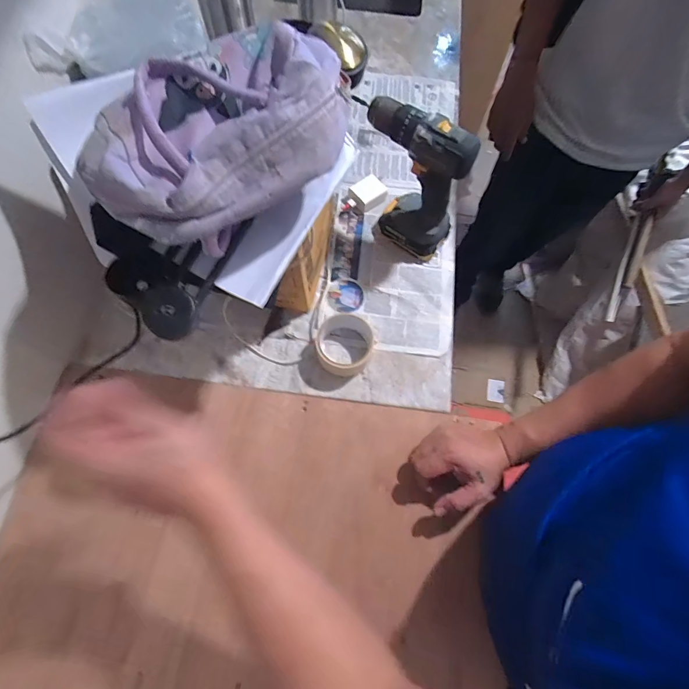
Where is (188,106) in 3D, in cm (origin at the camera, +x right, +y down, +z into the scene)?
(-14.8, -22.6, 36.5)

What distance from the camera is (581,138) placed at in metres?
0.814

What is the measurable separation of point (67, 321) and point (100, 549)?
1.014ft

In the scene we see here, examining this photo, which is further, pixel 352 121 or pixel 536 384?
pixel 536 384

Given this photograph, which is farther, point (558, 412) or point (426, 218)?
point (426, 218)

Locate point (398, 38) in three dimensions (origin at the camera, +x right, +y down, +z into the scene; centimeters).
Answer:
(12.2, -68.9, 86.4)

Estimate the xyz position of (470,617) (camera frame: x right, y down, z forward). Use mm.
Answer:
(172, 373, 524)

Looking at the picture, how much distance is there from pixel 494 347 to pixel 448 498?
3.972 ft

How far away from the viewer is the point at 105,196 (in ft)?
1.083

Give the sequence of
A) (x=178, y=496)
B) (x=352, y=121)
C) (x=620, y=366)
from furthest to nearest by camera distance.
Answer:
1. (x=352, y=121)
2. (x=620, y=366)
3. (x=178, y=496)

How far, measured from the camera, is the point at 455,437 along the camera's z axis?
497 mm

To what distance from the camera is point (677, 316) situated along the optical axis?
1.085 m

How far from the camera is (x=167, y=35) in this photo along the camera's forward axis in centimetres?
50.9

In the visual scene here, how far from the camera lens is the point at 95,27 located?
0.515 m

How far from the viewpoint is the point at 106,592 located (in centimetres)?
48.6

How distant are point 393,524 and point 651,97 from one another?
914 millimetres

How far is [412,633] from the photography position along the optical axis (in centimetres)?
51.0

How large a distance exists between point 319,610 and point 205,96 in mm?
474

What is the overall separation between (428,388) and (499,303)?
1.152 m

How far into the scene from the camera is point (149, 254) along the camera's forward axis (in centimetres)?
39.7

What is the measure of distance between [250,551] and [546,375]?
4.736ft

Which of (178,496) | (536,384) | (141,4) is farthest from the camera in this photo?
(536,384)

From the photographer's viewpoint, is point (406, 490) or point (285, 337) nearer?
point (406, 490)
